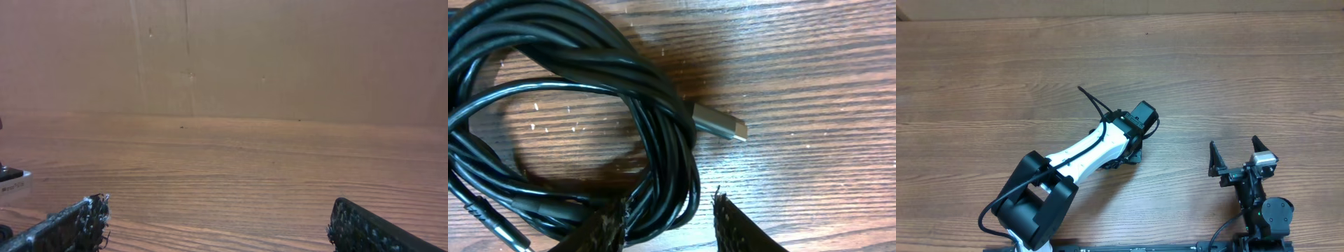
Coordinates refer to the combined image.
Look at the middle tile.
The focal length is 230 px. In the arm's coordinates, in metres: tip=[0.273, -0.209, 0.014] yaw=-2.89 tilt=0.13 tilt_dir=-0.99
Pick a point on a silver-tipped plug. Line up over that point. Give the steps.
Silver-tipped plug: at (721, 126)
Where the gripper would land: (671, 197)
Error right in the image: about 0.021 m
Error up in the image: about 0.031 m
Image right, in the arm's axes = (cos(yaw), sin(yaw)) = (cos(-2.89), sin(-2.89)) = (-0.969, -0.249)
Image up, in the arm's axes = (-sin(yaw), cos(yaw)) = (0.249, -0.969)
Move = error right * image right + error up * image up = 0.021 * (-0.969, -0.249) + 0.031 * (0.249, -0.969) = (-0.013, -0.035) m
New position = tip + move = (0.273, -0.209) + (-0.013, -0.035) = (0.260, -0.244) m
Length of the move = sqrt((-0.013)^2 + (-0.035)^2) = 0.037 m
Lined up before the move (within 0.02 m)? 0.037 >= 0.02, so no
